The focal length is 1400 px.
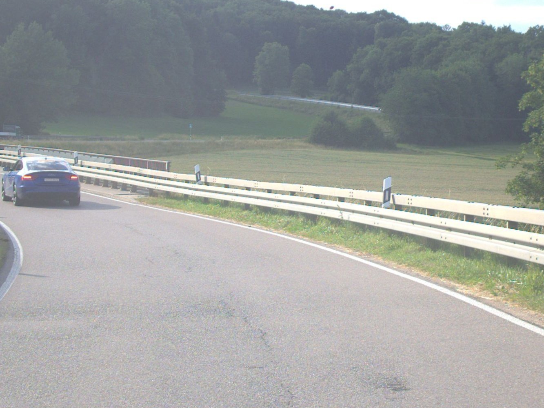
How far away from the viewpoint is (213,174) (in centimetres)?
3776

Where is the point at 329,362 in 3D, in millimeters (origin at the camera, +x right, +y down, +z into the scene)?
(433, 1191, 10617)

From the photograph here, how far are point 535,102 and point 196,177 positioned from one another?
20.0 m

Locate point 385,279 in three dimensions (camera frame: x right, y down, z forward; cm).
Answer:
(143, 95, 1766)

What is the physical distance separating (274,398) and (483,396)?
1350mm

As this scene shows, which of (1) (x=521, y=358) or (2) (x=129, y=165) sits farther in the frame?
(2) (x=129, y=165)

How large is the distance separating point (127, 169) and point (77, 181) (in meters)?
9.66

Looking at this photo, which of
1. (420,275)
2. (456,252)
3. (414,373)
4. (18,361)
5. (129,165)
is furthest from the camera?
(129,165)

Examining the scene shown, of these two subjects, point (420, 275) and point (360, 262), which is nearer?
point (420, 275)

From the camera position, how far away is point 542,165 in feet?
178

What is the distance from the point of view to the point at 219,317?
13.9m

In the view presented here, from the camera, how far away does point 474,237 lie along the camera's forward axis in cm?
1773

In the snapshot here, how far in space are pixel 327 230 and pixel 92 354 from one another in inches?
600

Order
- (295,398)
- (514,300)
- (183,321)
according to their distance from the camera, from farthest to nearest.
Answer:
(514,300) → (183,321) → (295,398)

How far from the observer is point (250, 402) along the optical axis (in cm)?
899

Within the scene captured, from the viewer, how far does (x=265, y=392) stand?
370 inches

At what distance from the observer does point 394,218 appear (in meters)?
22.4

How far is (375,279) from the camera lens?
1769cm

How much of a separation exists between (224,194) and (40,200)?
5456mm

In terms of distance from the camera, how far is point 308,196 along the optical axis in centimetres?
3028

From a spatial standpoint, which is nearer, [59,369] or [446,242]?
[59,369]

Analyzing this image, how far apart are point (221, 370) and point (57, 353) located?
5.87ft

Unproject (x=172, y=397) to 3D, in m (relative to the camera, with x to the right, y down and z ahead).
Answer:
(-0.66, 1.28, 9.35)
